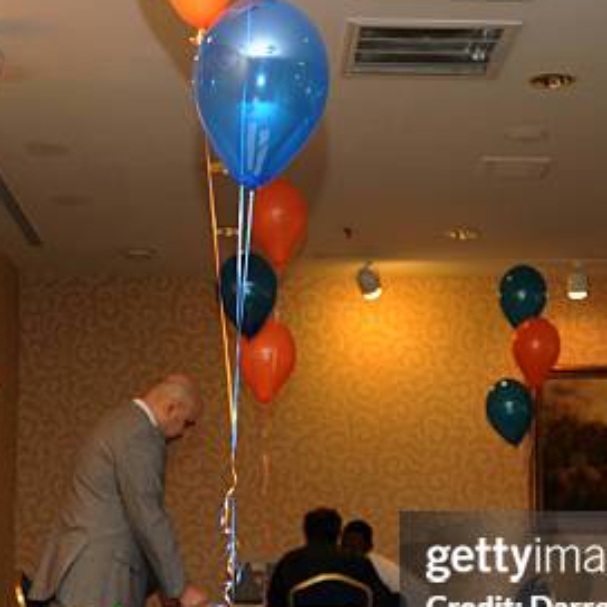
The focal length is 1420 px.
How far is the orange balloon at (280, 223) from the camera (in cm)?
620.3
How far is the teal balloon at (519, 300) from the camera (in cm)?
877.3
